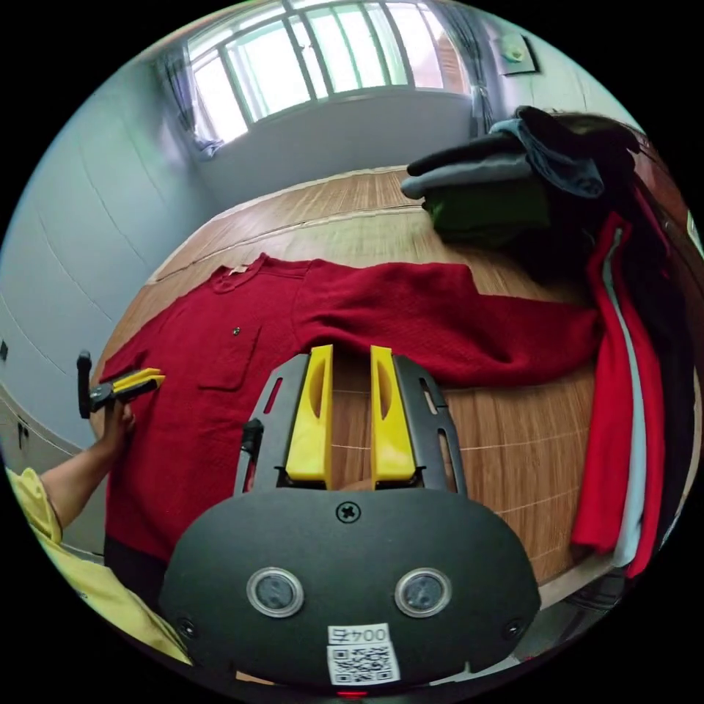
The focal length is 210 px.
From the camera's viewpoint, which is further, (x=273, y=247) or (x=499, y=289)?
(x=273, y=247)

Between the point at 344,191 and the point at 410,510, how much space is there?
1.008 m

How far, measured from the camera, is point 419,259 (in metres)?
0.365

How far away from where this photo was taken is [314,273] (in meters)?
0.386

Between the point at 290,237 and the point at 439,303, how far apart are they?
1.625 feet

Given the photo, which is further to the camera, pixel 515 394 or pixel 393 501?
pixel 515 394

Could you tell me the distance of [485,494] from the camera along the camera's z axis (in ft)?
0.536

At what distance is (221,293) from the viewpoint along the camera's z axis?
0.447 metres

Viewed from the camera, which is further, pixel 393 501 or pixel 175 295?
pixel 175 295

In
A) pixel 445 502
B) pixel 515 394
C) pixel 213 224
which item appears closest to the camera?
pixel 445 502

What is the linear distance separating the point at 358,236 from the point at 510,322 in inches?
15.33

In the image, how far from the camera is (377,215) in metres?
0.503

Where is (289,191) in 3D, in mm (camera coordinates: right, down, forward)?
(-398, -1004, 959)

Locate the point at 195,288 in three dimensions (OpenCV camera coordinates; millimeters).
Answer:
(-510, -220, 515)

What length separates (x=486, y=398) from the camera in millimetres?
215

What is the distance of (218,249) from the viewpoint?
2.218ft

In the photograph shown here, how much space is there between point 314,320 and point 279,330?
6.7cm

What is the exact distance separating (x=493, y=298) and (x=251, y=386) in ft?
1.287

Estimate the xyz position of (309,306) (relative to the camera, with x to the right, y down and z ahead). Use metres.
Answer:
(-0.079, -0.088, 0.337)

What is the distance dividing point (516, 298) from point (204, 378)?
21.84 inches

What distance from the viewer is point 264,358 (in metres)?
0.306

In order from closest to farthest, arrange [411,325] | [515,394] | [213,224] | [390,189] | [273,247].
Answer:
[515,394], [411,325], [273,247], [390,189], [213,224]

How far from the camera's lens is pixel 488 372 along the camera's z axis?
21.8 cm
